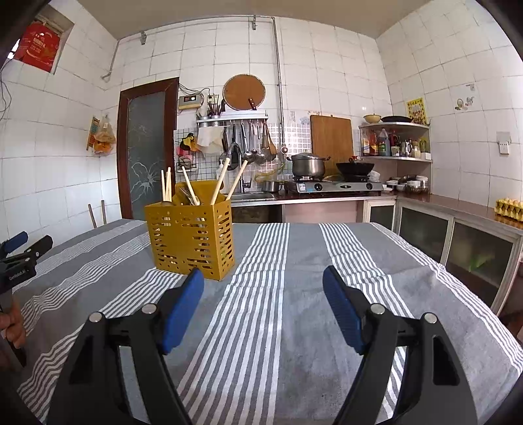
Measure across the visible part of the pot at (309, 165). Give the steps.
True size ≈ 23.5 cm
Edges: (291, 166), (324, 166)
Size in the image = 324 − 291 = 33 px
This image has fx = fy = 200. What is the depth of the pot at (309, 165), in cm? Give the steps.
Depth = focal length × true size / size in the image = 200 × 23.5 / 33 = 142.4 cm
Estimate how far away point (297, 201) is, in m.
1.165
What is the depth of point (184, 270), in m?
0.340
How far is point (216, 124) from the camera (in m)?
1.483
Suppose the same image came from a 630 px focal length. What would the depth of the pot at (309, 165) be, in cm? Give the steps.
Depth = focal length × true size / size in the image = 630 × 23.5 / 33 = 448.6 cm
